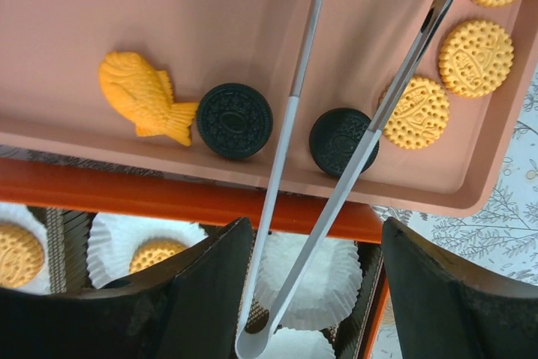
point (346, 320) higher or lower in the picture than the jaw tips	Lower.
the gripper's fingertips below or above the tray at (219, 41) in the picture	Below.
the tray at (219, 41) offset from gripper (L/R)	Left 5.8cm.
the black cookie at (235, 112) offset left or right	Left 4.9cm.
